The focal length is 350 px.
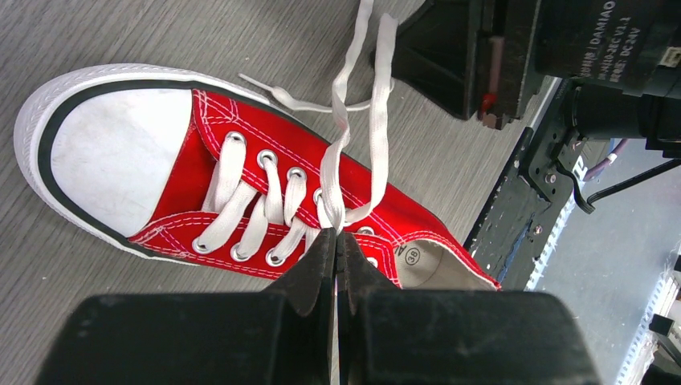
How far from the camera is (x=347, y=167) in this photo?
0.19 metres

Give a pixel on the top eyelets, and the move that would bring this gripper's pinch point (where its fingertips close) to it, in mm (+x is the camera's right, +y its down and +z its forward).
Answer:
(366, 231), offset (16, 1, 26)

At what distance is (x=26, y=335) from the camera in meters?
0.16

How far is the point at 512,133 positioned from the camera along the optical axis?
12.59 inches

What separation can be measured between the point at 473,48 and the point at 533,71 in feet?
0.09

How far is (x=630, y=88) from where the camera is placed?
128 mm

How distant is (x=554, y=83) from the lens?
13.41 inches

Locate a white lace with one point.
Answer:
(330, 170)

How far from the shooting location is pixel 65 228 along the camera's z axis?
16.1cm

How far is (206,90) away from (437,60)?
0.12 meters

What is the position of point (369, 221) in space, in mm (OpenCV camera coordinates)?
(15, 14, 177)

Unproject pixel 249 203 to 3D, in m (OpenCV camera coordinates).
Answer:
(-0.041, 0.005, 0.158)

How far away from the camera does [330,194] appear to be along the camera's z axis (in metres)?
0.14

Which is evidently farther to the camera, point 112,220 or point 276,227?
point 276,227

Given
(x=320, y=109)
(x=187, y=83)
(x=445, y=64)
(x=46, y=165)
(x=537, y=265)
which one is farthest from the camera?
(x=537, y=265)

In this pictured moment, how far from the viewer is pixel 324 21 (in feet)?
0.69

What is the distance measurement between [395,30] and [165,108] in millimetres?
129

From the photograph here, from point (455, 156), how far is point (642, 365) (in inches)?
24.28

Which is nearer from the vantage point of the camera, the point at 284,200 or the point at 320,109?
the point at 284,200
